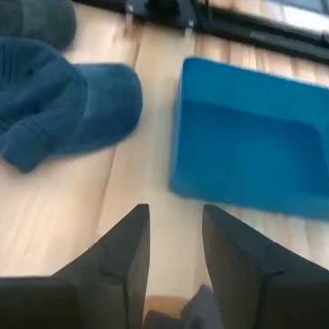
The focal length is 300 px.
Prompt: Which is nearer the gripper, the blue bin at (271, 145) or the blue hat at (57, 100)?
Response: blue hat

